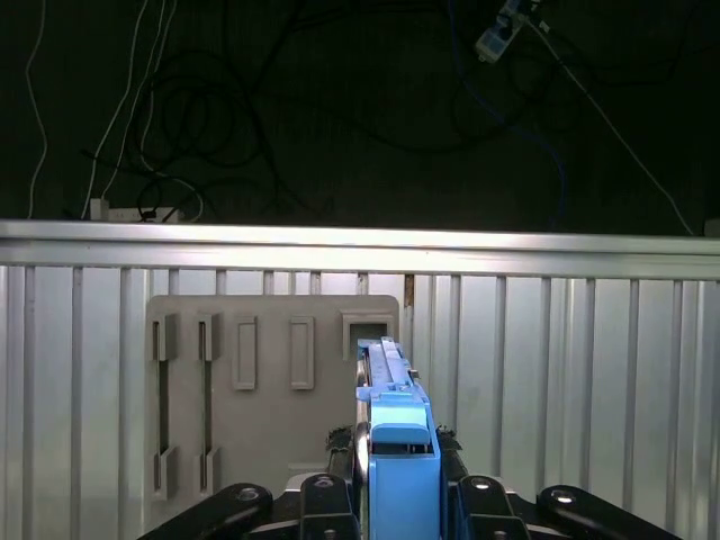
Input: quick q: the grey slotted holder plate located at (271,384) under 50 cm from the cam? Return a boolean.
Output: True
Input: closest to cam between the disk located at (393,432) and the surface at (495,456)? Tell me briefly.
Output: Should be the disk located at (393,432).
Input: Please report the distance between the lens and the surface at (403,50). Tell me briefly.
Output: About 119.9 cm.
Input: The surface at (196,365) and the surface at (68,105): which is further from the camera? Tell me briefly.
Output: My answer is the surface at (68,105).
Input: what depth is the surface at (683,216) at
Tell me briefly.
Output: Looks like 124.1 cm.
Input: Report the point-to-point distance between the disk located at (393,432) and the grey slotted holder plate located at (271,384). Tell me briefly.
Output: The distance is about 25.3 cm.
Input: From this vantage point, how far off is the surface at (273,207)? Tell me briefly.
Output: Maybe 120.1 cm.
